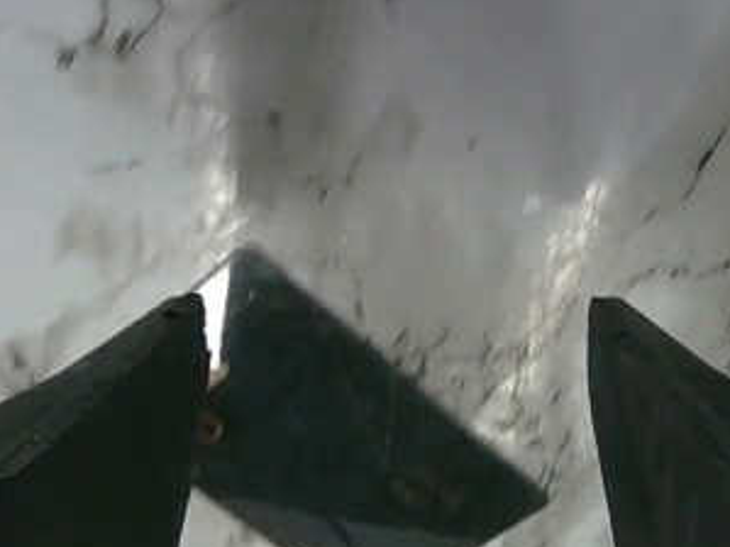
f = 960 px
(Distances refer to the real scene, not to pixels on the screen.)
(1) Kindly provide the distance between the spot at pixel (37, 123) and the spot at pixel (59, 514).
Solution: 0.086 m
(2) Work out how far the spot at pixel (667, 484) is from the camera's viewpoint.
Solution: 0.101 m
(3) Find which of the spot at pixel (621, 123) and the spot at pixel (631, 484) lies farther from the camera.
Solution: the spot at pixel (621, 123)
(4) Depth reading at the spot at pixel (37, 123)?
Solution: 0.162 m
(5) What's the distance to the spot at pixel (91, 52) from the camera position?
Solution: 0.155 m
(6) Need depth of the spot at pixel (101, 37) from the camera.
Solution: 0.153 m
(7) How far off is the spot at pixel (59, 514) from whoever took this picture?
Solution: 0.096 m
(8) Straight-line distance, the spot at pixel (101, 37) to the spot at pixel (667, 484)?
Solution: 0.108 m
